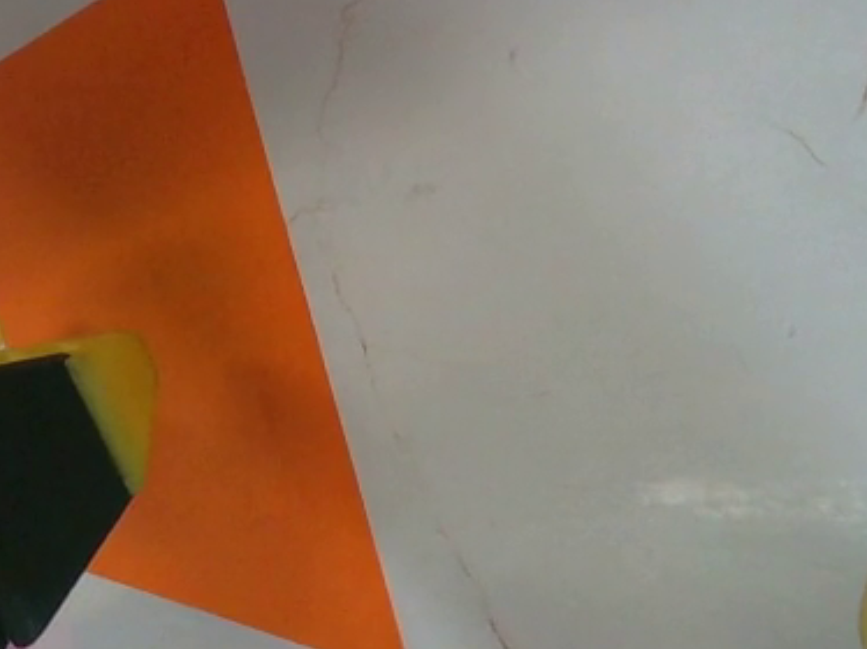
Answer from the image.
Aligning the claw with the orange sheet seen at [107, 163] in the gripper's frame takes 9.0 centimetres left and 2.5 centimetres down.
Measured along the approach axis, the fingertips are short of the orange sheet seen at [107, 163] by 18.5 centimetres.
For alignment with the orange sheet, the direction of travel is left.
